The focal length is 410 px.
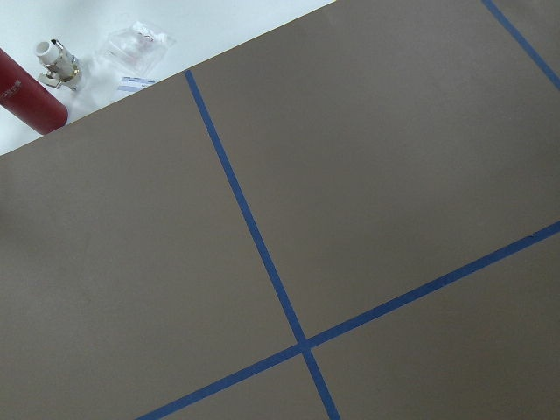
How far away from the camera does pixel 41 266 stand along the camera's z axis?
1.683ft

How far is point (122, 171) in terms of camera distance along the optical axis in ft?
1.77

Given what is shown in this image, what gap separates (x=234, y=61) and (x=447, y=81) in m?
0.28

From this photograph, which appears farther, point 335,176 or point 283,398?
point 335,176

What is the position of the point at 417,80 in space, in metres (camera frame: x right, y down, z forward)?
(0.175, -0.168, 0.517)

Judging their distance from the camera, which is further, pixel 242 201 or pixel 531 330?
pixel 242 201

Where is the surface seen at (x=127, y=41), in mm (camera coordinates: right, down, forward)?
(-267, -298, 710)

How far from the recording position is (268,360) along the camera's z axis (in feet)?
1.44

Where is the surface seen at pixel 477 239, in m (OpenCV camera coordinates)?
(0.216, 0.030, 0.445)

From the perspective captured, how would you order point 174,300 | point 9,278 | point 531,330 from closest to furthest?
point 531,330, point 174,300, point 9,278

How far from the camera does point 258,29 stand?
67.8cm

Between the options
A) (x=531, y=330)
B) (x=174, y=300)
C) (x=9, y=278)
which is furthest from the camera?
(x=9, y=278)

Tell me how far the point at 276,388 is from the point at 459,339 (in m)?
0.20

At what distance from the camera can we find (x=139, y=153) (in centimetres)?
54.4

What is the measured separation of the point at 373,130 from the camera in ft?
1.65

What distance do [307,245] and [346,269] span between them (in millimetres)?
52

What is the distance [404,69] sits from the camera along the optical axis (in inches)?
20.64

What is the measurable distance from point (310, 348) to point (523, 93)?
39.5 centimetres

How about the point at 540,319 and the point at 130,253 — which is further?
the point at 130,253

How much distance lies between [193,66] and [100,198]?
8.76 inches

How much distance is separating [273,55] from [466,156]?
11.28 inches

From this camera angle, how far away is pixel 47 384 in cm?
46.4

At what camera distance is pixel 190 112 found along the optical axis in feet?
1.81
